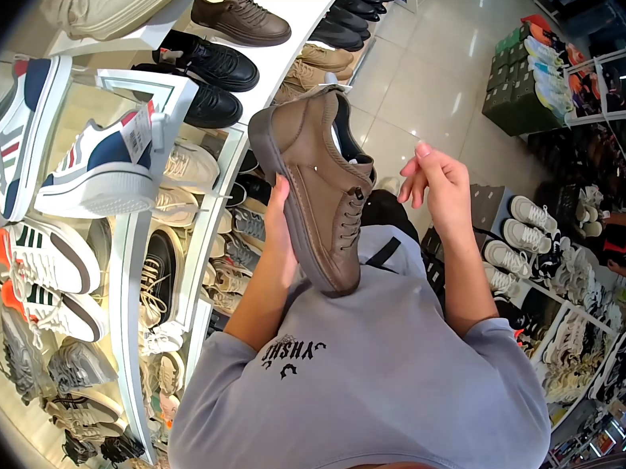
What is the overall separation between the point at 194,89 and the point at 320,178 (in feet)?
0.705

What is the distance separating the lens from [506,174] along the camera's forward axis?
1.299 meters

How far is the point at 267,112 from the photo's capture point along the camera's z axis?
9.99 inches

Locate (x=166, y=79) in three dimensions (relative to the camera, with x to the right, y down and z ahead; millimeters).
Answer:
(-200, -208, 236)

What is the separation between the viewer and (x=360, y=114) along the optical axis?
132.8 centimetres

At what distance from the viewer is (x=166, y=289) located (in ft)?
1.805

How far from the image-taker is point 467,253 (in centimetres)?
25.3

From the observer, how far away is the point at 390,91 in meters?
1.269

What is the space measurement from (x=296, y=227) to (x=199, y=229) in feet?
1.261

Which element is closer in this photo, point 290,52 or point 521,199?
point 290,52

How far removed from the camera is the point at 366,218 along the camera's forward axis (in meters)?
0.891

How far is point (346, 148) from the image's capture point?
0.961 ft

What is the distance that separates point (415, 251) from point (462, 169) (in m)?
0.348

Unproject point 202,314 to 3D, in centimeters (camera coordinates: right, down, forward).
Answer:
(-42.5, 30.0, 83.3)

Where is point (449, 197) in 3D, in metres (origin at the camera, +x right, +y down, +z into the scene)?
(0.143, -0.040, 0.228)

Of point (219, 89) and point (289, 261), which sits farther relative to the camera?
point (219, 89)

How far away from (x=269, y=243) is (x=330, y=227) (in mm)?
86

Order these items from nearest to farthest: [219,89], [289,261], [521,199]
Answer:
[289,261] < [219,89] < [521,199]

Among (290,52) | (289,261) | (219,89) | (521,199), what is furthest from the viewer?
(521,199)

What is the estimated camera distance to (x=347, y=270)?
32.3 centimetres

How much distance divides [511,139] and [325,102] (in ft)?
6.021

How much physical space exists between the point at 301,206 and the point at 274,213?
1.37 inches
